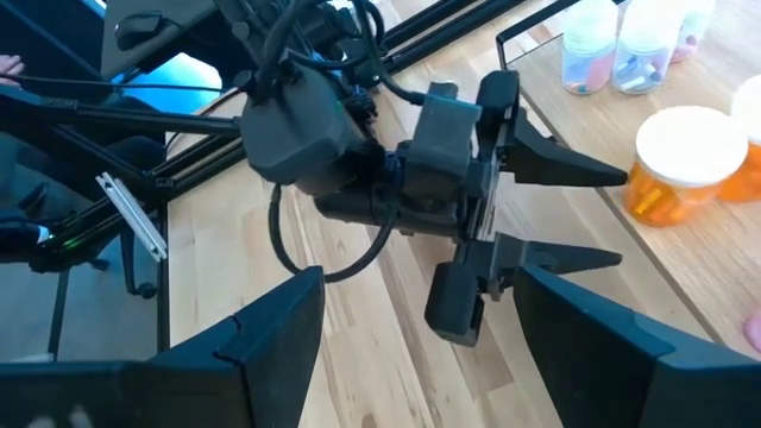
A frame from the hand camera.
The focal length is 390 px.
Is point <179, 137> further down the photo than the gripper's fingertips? No.
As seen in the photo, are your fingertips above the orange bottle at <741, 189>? No.
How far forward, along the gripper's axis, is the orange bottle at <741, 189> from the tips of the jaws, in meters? The forward distance from the fingertips along the gripper's axis to the orange bottle at <741, 189> is 0.122 metres.
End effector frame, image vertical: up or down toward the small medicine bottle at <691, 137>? In the wrist camera image, pointing straight at the small medicine bottle at <691, 137> requires the gripper to move up.
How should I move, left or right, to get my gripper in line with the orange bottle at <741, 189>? With the gripper as reference, the orange bottle at <741, 189> sits to the right.
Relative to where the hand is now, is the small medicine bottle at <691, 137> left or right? Compared with the jaws, the small medicine bottle at <691, 137> is off to the right.
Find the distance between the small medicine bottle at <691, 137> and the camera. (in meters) From the lens, the small medicine bottle at <691, 137> is about 0.193 metres away.
